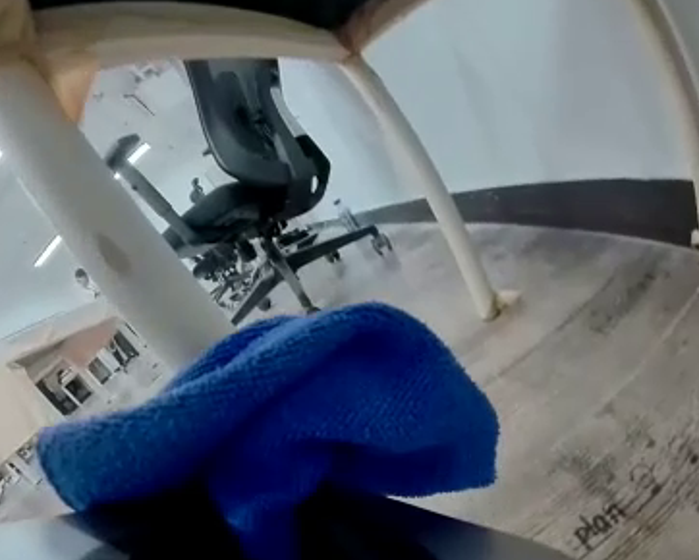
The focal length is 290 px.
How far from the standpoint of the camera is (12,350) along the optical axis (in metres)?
0.85

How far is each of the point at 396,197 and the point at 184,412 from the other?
3.676 feet

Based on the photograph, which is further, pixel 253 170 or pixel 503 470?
pixel 253 170

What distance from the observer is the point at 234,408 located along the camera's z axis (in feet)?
0.22

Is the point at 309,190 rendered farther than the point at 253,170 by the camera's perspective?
Yes

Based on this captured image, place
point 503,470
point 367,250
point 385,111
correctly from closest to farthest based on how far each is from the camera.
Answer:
point 503,470
point 385,111
point 367,250

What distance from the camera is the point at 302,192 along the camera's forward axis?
78.6 centimetres

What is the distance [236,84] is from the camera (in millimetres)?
714

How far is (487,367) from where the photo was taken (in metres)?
0.33

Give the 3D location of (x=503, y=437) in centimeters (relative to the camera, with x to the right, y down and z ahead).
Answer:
(14.9, 13.5, 24.2)

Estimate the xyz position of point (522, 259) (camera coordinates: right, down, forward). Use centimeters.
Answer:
(29.4, -4.2, 49.5)

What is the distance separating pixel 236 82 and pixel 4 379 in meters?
1.76

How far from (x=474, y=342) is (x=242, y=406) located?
14.72 inches

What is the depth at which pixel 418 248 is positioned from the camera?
83.8 centimetres

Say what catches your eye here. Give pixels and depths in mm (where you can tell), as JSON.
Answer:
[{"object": "cloth", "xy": [292, 406], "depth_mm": 77}, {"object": "leg", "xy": [70, 211]}]

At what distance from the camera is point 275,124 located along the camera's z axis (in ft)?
2.45

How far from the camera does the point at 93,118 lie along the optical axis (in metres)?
2.81

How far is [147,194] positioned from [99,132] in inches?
168.21
